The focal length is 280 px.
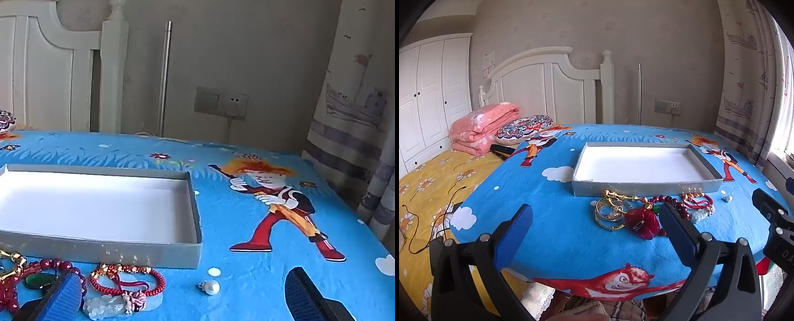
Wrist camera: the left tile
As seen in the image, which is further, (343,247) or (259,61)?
(259,61)

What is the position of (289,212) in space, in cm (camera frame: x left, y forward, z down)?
(-14.1, 41.0, 7.5)

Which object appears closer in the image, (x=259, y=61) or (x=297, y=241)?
(x=297, y=241)

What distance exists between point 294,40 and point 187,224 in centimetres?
78.3

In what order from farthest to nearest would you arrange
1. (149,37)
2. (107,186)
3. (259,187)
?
1. (149,37)
2. (259,187)
3. (107,186)

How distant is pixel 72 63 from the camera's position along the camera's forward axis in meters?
0.944

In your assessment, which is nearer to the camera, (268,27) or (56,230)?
(56,230)

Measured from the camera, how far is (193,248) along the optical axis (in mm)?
257

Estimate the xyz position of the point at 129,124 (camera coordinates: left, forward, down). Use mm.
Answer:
(250, 1032, -138)

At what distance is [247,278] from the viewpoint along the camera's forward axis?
263 millimetres

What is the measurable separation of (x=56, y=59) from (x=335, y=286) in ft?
3.627

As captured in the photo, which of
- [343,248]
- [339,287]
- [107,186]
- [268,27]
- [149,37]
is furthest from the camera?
[149,37]

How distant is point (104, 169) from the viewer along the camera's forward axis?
400mm

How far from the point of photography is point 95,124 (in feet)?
3.330

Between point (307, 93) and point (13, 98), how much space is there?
1.167m

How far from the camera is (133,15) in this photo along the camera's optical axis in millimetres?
906

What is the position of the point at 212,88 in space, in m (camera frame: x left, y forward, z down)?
(-0.051, 0.948, -0.246)

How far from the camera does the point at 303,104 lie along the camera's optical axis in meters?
0.912

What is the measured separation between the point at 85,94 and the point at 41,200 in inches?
28.65

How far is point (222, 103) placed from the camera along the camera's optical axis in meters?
0.958

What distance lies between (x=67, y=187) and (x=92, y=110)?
69.1 centimetres

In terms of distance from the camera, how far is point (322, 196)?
485mm

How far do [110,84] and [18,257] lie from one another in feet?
2.632
